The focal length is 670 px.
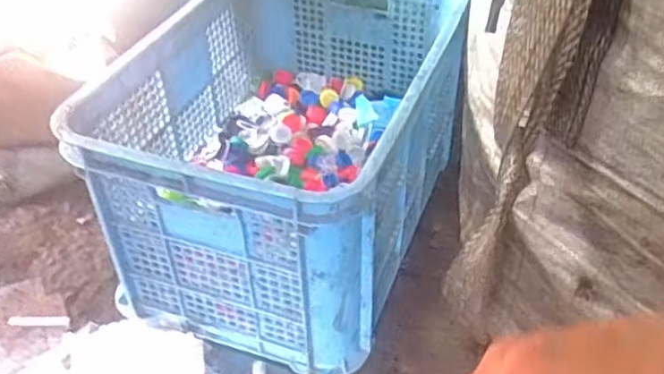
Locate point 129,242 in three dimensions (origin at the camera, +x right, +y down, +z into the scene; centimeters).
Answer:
(-22.8, 6.2, 78.5)

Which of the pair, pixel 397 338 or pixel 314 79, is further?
pixel 314 79

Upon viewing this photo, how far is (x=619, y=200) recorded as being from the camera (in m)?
0.553

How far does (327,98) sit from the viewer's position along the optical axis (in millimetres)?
1060

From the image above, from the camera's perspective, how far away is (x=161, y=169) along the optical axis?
0.667 meters

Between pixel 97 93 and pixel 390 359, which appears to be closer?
pixel 97 93

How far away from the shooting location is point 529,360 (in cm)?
31.0

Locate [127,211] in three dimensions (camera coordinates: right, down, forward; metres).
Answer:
(-0.219, 0.026, 0.745)

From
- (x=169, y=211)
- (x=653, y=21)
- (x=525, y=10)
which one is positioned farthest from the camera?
(x=169, y=211)

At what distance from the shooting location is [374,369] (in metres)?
0.840

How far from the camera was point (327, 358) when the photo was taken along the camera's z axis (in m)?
0.818

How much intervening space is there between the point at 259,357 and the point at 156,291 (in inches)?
5.88

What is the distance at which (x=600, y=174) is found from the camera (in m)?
0.560

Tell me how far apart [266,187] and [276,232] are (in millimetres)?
68

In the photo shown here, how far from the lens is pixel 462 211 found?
0.865 metres

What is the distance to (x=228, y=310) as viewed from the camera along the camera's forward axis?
817 millimetres

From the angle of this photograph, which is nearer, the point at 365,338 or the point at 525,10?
the point at 525,10

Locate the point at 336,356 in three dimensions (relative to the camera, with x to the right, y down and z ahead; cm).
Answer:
(0.7, 20.1, 81.4)

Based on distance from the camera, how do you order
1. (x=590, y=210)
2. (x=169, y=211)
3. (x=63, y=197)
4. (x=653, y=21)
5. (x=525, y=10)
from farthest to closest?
(x=63, y=197)
(x=169, y=211)
(x=590, y=210)
(x=525, y=10)
(x=653, y=21)

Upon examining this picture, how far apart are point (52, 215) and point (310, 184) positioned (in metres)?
0.399

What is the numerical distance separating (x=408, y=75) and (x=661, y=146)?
600 millimetres

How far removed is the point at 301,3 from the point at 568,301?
58.3 cm

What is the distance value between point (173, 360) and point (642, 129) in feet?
1.998
